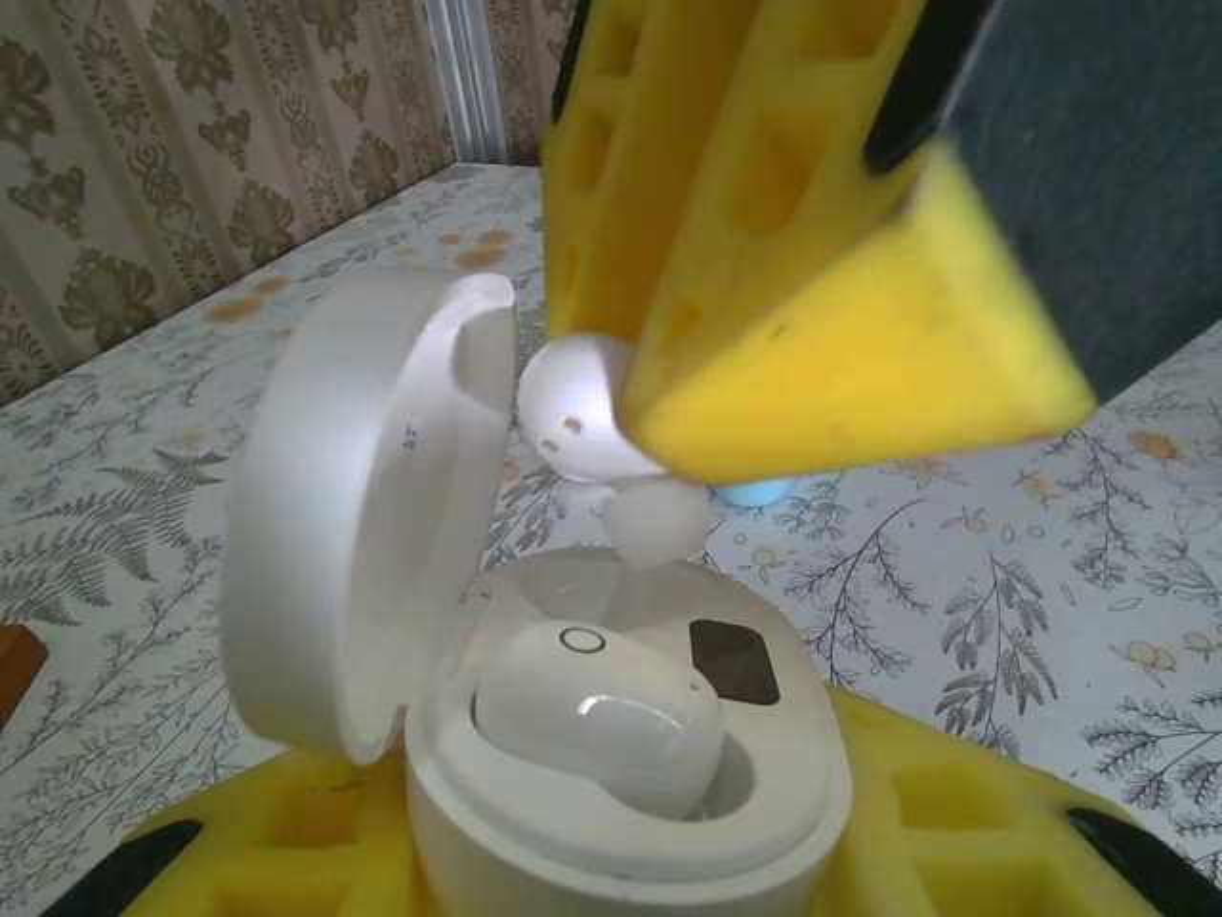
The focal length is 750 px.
Where in 3D space is the lid, relative to the camera? Use the camera axes x right, y down, z forward and give the answer in millimeters.
[-15, 2, 44]

Give three numbers, x, y, z, in millimeters: the position of the earbud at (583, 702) relative to the camera, with axes x right, y down, z forward.
[-3, 19, 59]

